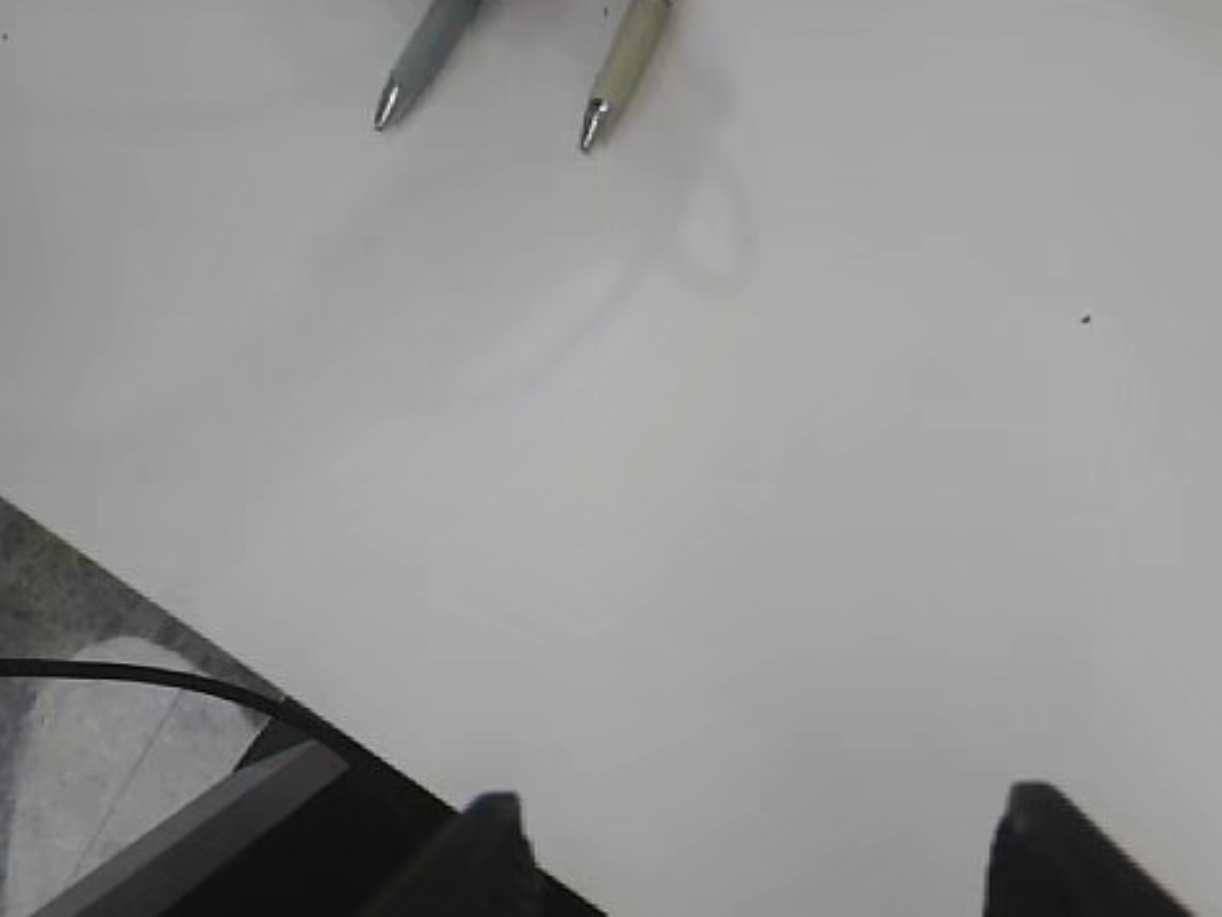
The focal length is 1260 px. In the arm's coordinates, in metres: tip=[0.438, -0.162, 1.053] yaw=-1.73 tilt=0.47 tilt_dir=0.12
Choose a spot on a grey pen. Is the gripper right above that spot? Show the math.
Grey pen: at (642, 27)
Spot straight below the gripper: (855, 660)
Error right in the image ≈ -0.068 m
Error up in the image ≈ 0.203 m
Image right, in the arm's axes = (cos(yaw), sin(yaw)) = (cos(-1.73), sin(-1.73)) = (-0.159, -0.987)
Image up, in the arm's axes = (-sin(yaw), cos(yaw)) = (0.987, -0.159)
Move = error right * image right + error up * image up = -0.068 * (-0.159, -0.987) + 0.203 * (0.987, -0.159) = (0.211, 0.035) m
Target = tip + move = (0.438, -0.162) + (0.211, 0.035) = (0.649, -0.127) m
Distance to move = sqrt(0.211^2 + 0.035^2) = 0.214 m
Lined up (within 0.02 m)? 0.214 >= 0.02, so no
